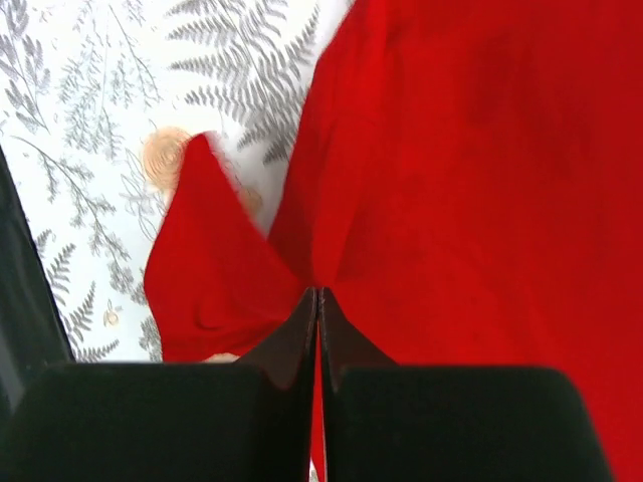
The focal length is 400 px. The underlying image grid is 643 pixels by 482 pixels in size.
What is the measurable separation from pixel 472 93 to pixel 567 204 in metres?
0.082

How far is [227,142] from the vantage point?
24.5 cm

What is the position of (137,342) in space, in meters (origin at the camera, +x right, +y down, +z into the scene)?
(-0.126, 0.067, 0.268)

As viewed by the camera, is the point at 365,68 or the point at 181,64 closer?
the point at 365,68

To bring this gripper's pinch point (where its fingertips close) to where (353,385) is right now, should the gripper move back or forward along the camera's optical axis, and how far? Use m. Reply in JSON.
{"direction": "back", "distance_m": 0.116}

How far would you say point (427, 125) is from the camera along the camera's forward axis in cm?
22.3

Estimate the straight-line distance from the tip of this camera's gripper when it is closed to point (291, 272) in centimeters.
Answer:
8.3

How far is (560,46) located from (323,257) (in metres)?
0.173

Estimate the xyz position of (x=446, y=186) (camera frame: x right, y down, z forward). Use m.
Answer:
(0.072, -0.034, 0.227)

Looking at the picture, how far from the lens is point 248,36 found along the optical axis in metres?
0.236

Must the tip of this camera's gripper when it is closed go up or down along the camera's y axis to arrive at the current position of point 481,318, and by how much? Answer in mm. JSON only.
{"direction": "down", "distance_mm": 24}

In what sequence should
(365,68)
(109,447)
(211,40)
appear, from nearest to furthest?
(109,447)
(365,68)
(211,40)

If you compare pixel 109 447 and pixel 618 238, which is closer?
pixel 109 447

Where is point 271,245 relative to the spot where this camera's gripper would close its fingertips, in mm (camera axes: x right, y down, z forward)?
(-26, -19, 70)

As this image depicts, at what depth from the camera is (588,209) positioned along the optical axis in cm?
21.9

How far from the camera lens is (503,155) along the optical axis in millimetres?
221

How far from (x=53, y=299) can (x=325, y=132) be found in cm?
22.1

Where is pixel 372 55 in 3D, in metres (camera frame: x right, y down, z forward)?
(0.028, -0.104, 0.215)

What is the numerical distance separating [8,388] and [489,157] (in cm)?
36.4

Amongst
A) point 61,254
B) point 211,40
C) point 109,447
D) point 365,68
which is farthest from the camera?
point 61,254

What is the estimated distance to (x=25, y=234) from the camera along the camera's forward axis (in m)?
0.269

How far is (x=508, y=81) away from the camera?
21.6cm

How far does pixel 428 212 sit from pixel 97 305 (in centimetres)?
22.7

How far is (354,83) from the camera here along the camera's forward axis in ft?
0.711

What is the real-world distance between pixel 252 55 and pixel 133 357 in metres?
0.214

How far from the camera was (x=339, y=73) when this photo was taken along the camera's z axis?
0.218 metres

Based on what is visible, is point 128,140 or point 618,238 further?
point 128,140
